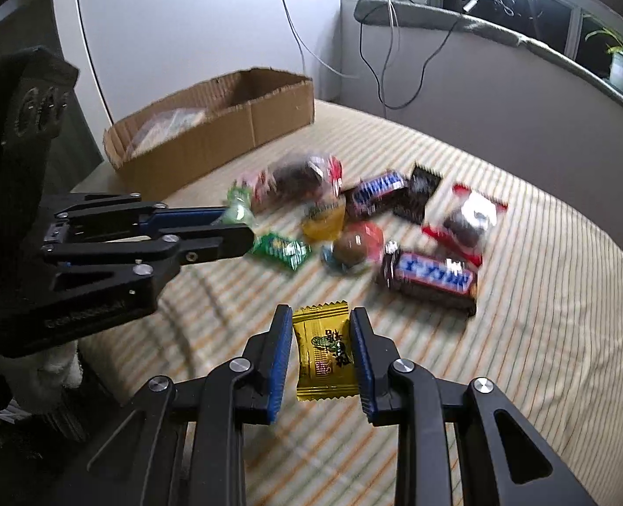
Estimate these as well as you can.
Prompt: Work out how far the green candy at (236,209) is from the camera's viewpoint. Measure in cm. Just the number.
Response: 16.1

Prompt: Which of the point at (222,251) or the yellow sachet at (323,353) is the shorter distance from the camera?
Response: yellow sachet at (323,353)

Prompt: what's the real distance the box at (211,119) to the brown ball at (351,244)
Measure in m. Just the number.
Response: 0.181

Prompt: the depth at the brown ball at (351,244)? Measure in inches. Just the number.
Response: 7.5

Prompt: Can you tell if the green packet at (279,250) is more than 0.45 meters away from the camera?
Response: No

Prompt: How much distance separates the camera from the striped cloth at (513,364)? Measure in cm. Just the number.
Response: 13.3

